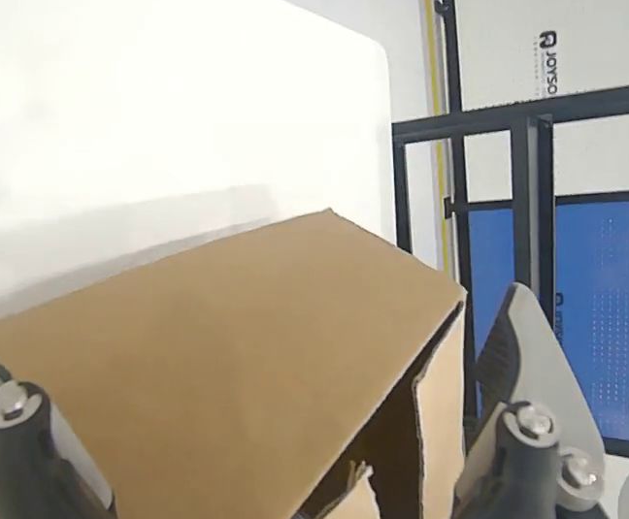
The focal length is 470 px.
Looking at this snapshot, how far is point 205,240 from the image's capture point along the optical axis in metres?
0.329

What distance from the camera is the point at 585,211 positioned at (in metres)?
2.718

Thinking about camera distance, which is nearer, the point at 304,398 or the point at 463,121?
the point at 304,398

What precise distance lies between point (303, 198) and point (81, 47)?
0.809ft

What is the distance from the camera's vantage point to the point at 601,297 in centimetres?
278.2

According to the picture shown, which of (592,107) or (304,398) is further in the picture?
(592,107)

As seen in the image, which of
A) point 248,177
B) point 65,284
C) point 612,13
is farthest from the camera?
point 612,13

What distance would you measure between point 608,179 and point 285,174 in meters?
2.759

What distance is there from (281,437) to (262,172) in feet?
0.914

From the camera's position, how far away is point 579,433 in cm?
8.7

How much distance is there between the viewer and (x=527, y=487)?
0.236 feet

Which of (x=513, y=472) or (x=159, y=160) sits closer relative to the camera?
(x=513, y=472)

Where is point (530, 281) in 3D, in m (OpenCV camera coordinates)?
(0.361, 0.038, 0.798)

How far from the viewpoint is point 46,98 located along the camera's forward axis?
8.83 inches

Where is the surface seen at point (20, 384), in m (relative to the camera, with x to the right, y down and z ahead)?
(-0.055, 0.023, 0.081)

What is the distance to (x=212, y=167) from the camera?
336 millimetres

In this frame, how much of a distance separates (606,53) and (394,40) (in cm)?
111.0

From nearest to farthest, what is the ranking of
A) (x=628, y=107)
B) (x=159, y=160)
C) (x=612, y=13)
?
(x=159, y=160), (x=628, y=107), (x=612, y=13)

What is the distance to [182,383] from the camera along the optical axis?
0.541 ft

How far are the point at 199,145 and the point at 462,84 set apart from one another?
2.896m

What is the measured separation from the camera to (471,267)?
10.088ft

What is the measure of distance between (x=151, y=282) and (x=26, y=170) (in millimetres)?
82

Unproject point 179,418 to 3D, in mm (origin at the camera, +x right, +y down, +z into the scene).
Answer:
(-45, 53, 149)
